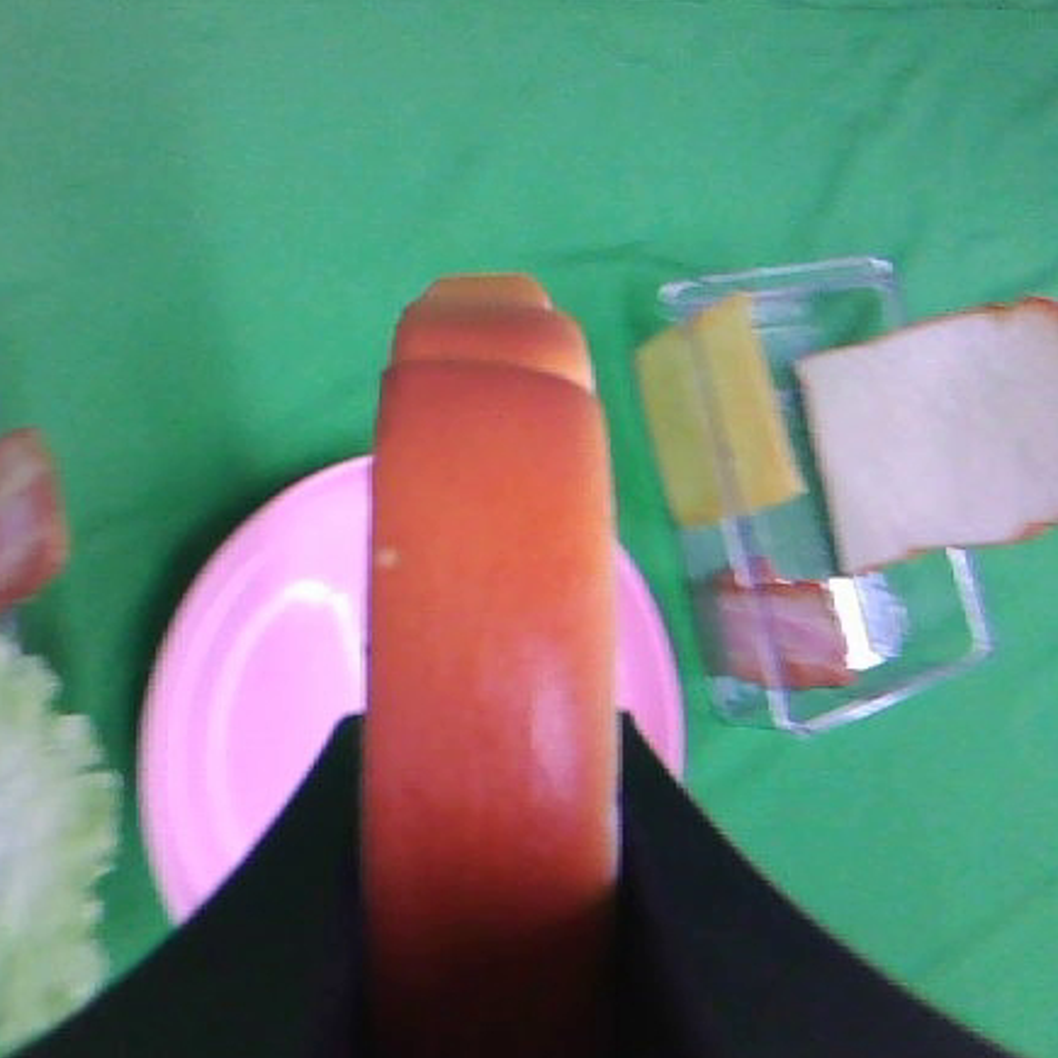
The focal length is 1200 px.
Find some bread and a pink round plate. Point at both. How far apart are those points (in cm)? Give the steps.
Bread: at (969, 426), depth ≈ 51.5 cm
Pink round plate: at (261, 667), depth ≈ 40.7 cm
Gap in the image plane ≈ 29.6 cm
Depth gap = 51.5 − 40.7 = 10.8 cm
Distance = √(gap in the image plane² + depth gap²) = √(29.6² + 10.8²) = 31.5 cm
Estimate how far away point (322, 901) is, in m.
0.083
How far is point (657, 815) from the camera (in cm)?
9.4
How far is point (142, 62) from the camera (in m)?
0.450
